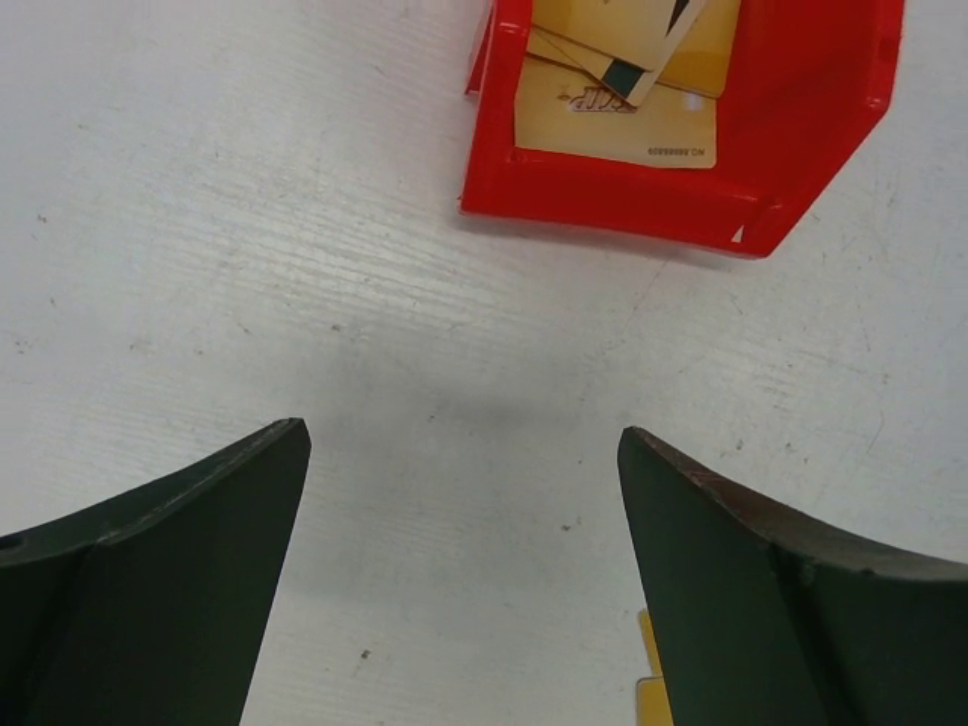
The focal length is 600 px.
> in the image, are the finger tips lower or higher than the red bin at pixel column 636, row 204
lower
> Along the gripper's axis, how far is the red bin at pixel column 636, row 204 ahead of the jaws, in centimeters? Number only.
9.5
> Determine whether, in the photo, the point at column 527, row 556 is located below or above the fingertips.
below
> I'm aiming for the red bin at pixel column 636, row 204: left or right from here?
right
